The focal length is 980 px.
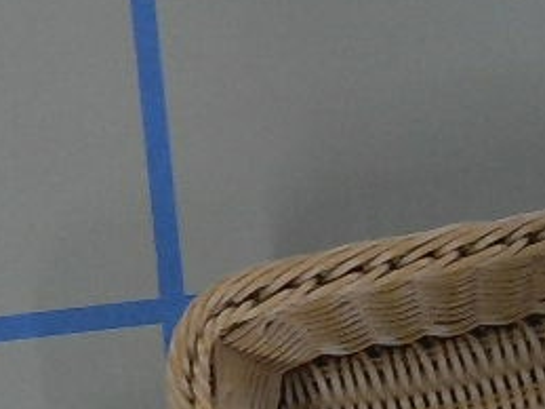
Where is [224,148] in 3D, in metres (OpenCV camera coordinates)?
(-0.020, -0.023, 0.405)

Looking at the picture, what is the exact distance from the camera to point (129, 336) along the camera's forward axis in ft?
1.268

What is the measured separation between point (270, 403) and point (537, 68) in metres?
0.183

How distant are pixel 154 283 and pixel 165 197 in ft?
0.117

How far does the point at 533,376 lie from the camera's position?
1.236 feet

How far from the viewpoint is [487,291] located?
0.344 metres

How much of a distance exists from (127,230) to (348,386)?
0.108 m

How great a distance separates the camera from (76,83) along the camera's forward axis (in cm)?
40.7

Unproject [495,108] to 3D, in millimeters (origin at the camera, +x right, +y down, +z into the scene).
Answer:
(94, -40, 414)

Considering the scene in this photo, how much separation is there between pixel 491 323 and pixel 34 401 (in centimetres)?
18.0

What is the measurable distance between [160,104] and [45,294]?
0.297 ft

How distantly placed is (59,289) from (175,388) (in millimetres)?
92

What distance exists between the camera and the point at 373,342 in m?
0.364

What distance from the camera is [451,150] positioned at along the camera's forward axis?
41.0 centimetres

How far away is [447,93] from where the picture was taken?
41.4 centimetres

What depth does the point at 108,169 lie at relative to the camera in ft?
1.314

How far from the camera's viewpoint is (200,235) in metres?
0.396

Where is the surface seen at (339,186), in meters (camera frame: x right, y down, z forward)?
(0.028, -0.007, 0.404)
